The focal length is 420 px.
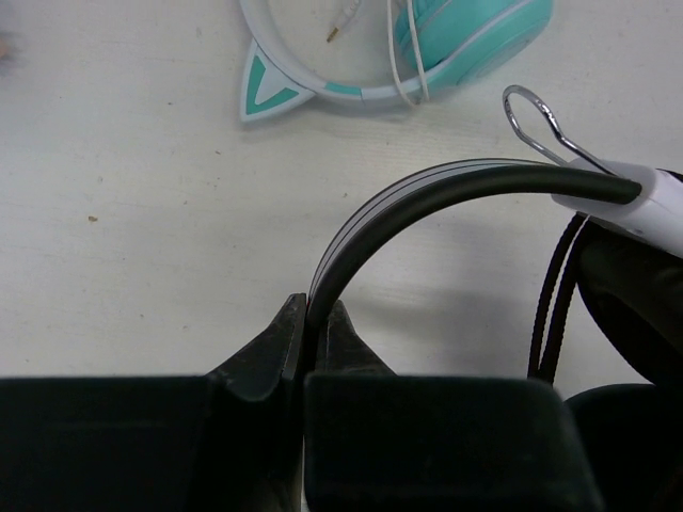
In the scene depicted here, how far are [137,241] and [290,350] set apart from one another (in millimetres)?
253

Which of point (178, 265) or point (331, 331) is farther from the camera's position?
point (178, 265)

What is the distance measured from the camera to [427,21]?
0.222m

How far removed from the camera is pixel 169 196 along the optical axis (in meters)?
0.301

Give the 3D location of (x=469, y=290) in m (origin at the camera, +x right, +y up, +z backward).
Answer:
(0.098, -0.022, -0.304)

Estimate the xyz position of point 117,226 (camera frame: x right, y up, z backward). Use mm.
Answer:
(-158, 24, -306)

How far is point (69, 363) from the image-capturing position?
32.3cm

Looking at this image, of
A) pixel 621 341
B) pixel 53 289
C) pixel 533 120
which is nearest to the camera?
pixel 621 341

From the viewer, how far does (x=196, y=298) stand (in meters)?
0.312

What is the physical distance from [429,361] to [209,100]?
0.805 ft

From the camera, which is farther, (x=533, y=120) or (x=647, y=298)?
(x=533, y=120)

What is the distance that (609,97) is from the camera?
281mm

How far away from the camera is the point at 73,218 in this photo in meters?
0.306

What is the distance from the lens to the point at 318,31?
281 mm

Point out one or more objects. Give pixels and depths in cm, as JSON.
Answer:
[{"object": "thin black headband", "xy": [459, 187], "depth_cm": 10.8}]

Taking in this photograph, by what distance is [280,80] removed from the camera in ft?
0.860

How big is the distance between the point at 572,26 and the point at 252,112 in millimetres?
220

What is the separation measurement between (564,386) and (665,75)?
22.7 centimetres
